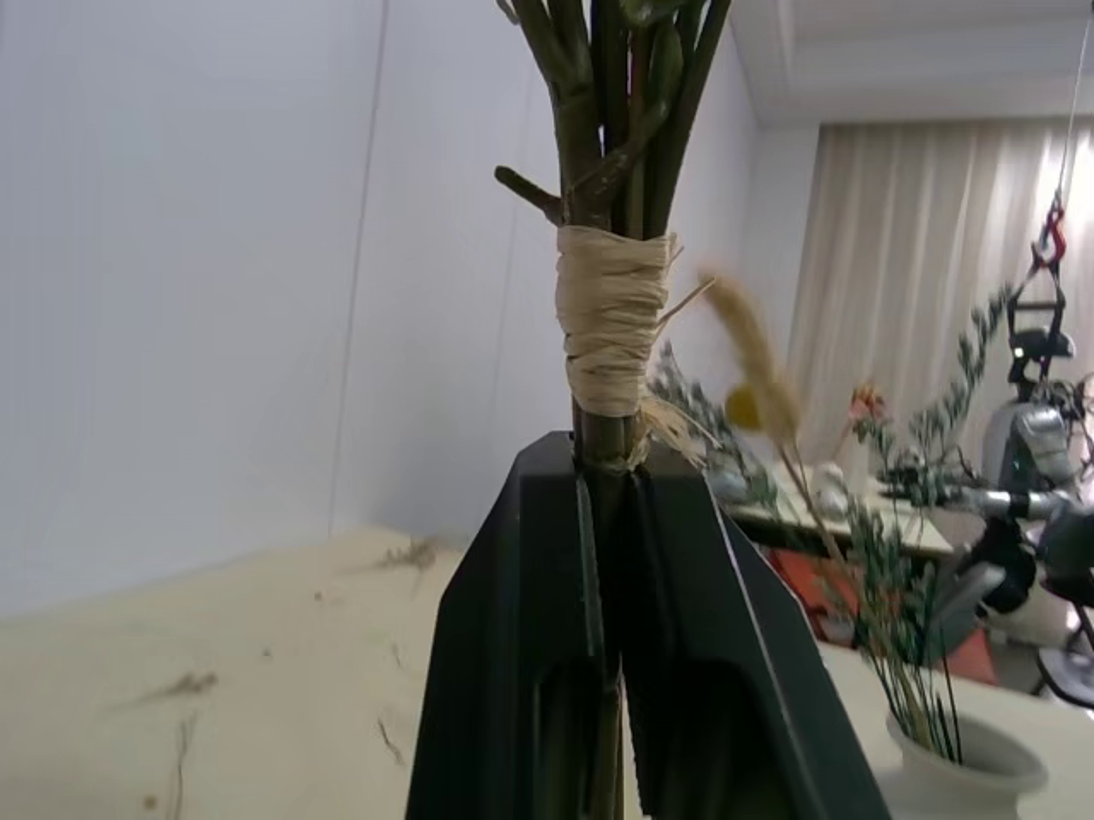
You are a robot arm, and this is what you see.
Query: How wide is the raffia wrap located at column 614, row 323, for grasping purposes (millimeters)? Digits only.
Result: 11
Query: wondering how long the raffia wrap located at column 614, row 323 is
Use millimeters. Digits only.
Result: 20
Query: depth of the raffia wrap located at column 614, row 323
Use millimeters. Digits only.
Result: 76
